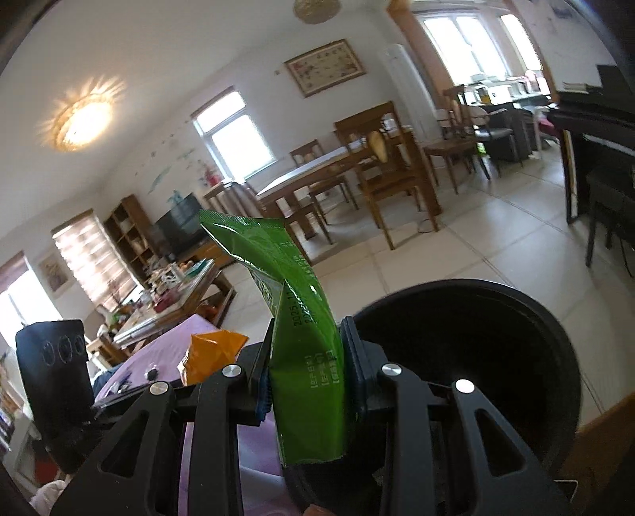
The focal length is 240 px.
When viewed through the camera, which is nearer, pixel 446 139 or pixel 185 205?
pixel 446 139

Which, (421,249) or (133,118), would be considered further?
(133,118)

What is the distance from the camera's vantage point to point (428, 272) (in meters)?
1.34

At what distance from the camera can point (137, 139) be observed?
301.2 cm

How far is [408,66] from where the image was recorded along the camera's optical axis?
2.13 metres

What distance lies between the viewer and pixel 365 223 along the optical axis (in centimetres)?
239.5

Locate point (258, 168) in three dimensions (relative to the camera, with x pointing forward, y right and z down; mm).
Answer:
(3333, -779, -1427)

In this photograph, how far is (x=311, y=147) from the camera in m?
3.00

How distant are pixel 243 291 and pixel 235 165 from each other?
2.00 metres

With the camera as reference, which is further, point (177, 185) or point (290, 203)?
point (177, 185)

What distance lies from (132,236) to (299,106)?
3612 mm

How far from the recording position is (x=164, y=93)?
2.67 meters

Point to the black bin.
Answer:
(496, 349)

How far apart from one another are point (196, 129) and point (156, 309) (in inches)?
108.84

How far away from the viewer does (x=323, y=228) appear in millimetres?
2324

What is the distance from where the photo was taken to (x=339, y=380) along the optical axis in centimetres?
8.2

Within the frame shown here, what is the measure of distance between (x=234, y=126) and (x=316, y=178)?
216.5 centimetres

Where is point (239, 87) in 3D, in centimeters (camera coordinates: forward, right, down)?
(273.2, -104.1, -256.9)
